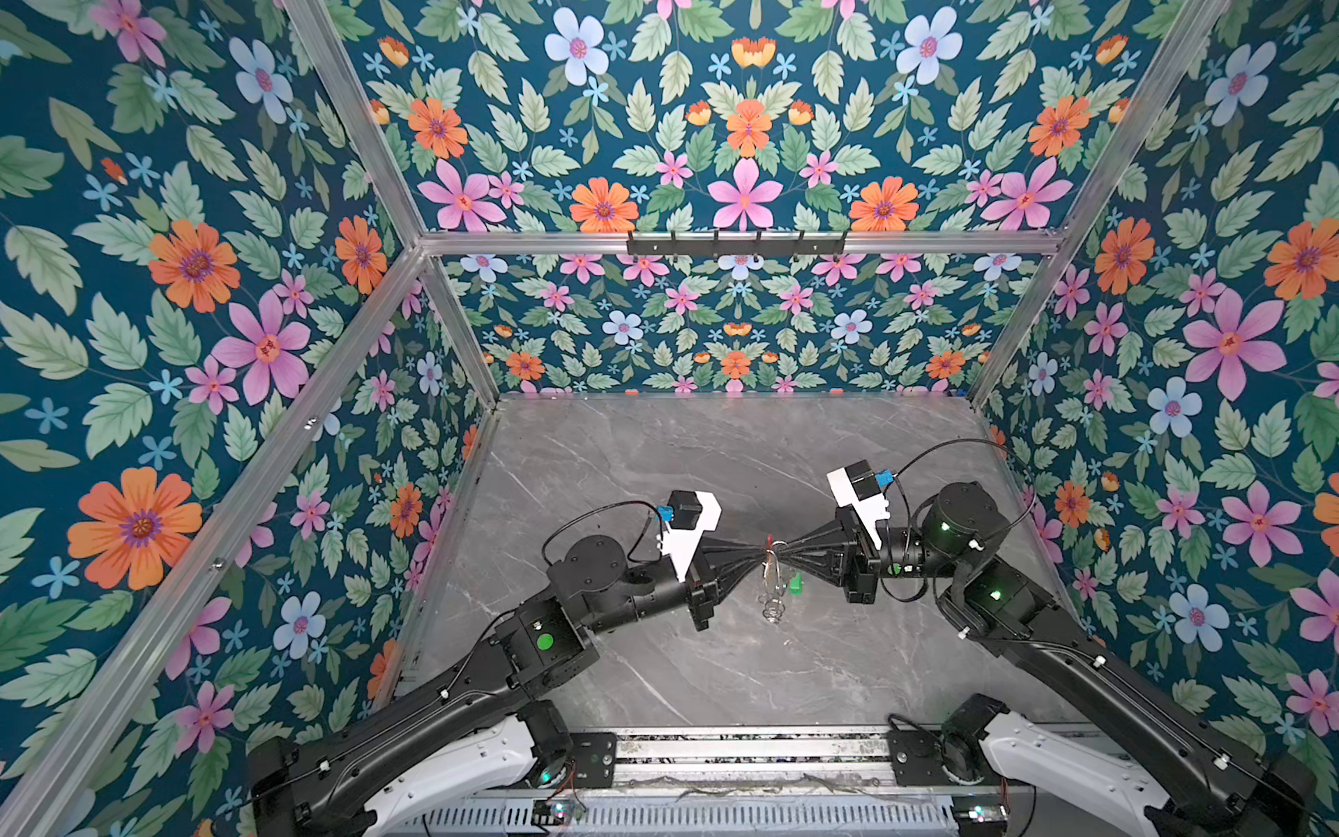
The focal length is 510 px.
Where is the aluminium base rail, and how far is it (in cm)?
(826, 759), 77.1 cm
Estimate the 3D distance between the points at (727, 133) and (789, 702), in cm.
91.4
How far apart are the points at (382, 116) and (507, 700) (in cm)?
87.4
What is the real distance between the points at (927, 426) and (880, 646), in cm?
53.5
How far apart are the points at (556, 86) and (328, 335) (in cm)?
50.4
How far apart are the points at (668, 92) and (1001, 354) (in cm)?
87.8
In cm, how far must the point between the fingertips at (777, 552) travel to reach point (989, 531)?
21.7
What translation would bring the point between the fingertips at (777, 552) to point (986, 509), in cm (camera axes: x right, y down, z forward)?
19.5, -5.9, -8.0
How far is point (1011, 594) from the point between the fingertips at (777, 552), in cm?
24.0
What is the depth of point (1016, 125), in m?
0.814
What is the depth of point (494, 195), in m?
0.891
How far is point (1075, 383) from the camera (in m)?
0.953
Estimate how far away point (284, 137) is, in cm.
68.0
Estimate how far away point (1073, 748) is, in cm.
56.6
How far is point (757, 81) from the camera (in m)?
0.759
